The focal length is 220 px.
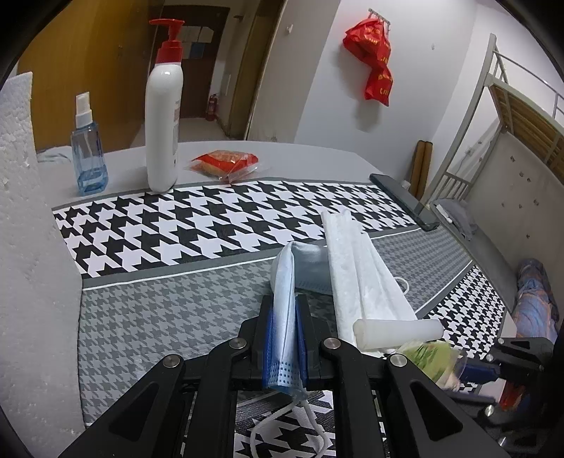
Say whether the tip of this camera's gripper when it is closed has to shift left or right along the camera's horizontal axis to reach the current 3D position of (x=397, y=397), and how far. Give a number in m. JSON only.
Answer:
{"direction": "right", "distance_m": 0.036}

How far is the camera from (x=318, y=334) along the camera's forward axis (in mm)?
86

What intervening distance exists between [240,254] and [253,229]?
0.120ft

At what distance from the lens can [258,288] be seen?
16.7cm

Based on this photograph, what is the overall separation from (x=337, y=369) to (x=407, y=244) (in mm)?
264

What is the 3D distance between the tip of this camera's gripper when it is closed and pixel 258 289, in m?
0.04

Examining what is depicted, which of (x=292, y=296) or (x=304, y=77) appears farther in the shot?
(x=304, y=77)

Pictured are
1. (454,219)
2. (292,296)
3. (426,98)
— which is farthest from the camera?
(426,98)

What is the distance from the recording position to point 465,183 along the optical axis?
4.275ft

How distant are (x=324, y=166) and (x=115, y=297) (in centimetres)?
38.4

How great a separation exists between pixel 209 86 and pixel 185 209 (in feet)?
12.04

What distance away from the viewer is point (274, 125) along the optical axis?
1.43m

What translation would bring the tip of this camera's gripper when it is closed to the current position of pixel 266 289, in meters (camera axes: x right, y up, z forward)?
(-0.013, 0.000, 0.037)

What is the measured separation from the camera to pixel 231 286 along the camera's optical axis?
0.530 feet

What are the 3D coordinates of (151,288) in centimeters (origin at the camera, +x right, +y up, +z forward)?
(-10.0, -3.2, 14.0)

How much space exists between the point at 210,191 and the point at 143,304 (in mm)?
156

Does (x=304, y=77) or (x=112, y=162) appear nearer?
(x=112, y=162)

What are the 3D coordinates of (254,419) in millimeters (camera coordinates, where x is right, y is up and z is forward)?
(-17, -103, 97)

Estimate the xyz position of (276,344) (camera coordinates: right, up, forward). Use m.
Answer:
(-0.003, -0.045, 0.090)

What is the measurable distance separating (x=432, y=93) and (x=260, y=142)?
2.02m

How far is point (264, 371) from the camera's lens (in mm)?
66

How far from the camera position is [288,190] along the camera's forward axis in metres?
0.28

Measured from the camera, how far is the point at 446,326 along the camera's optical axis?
0.18 meters

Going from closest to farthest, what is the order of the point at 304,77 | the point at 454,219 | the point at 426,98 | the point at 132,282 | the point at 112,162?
the point at 132,282 → the point at 112,162 → the point at 304,77 → the point at 454,219 → the point at 426,98

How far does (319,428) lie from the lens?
0.10m

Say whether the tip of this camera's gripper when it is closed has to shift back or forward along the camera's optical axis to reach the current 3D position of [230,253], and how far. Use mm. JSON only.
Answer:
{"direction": "forward", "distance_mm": 54}

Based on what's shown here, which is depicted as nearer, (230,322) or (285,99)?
(230,322)
